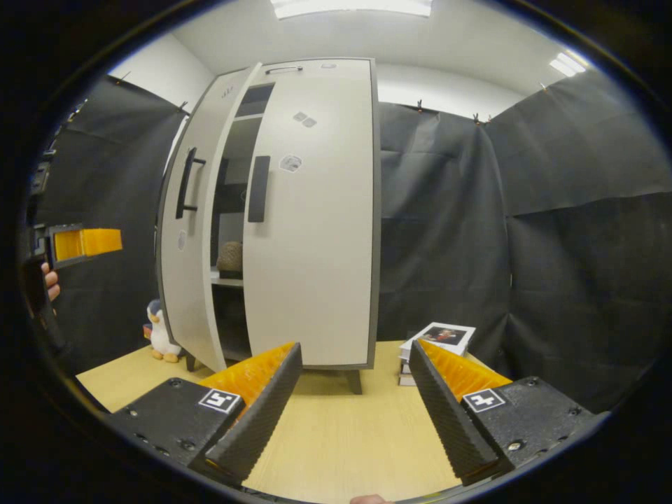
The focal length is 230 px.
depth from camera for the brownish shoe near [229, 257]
42.8 cm
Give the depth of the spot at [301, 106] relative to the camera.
41.5 cm
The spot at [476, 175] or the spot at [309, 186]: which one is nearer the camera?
the spot at [309, 186]
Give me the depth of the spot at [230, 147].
59.5 cm
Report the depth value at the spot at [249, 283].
41.6 cm
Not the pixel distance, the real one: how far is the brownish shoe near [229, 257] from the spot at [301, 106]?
42.0 cm
